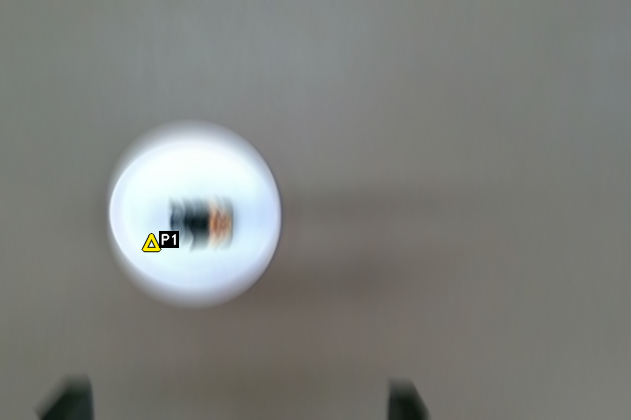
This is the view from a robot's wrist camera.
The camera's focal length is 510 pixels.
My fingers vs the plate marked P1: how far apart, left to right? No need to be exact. Left: 13 cm
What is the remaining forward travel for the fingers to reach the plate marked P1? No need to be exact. 40 cm
